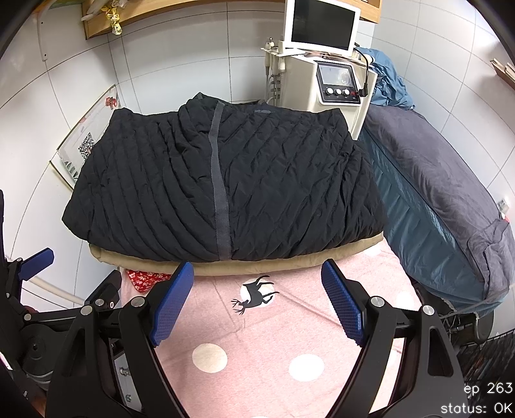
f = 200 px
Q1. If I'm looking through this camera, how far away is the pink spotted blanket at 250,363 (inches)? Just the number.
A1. 11.7

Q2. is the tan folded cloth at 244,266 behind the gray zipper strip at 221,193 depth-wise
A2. yep

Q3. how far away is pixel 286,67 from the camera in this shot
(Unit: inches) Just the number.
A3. 23.9

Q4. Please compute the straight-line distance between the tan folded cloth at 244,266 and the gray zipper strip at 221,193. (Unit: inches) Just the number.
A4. 5.2

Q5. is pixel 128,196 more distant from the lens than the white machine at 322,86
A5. nope

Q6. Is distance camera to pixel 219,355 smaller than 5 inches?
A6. nope

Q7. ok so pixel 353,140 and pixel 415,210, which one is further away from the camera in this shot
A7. pixel 415,210

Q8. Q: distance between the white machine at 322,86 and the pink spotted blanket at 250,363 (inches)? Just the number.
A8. 33.9

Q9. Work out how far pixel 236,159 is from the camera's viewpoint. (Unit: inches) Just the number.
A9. 9.7

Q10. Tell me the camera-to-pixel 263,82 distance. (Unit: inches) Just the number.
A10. 39.5

